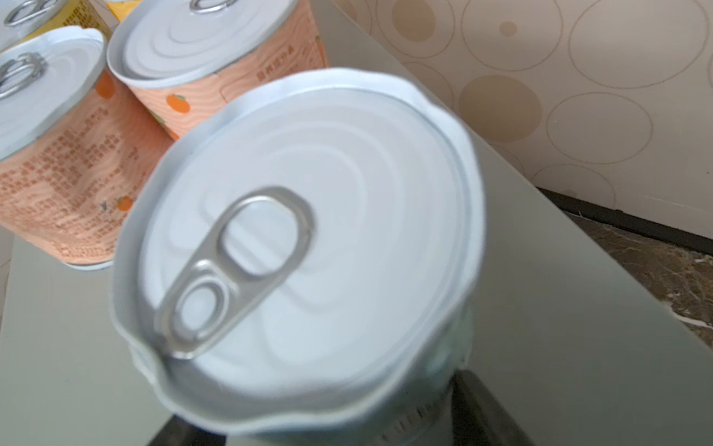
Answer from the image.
the counter at pixel (581,370) range from camera:
10.4 centimeters.
the pale-blue can at pixel (303,245) depth value:
6.8 centimeters.
measured depth of pixel (130,75):
11.6 centimeters.
closer: pixel (543,267) or pixel (706,68):
Pixel (543,267).
camera proximity pixel (692,312) vs pixel (135,65):
Pixel (135,65).
distance camera to pixel (395,110):
8.2 centimeters.
pixel (33,389) depth value:
13.5 centimeters.
the counter at pixel (581,370)–the pale-blue can at pixel (303,245) distance:
8.4 centimeters.
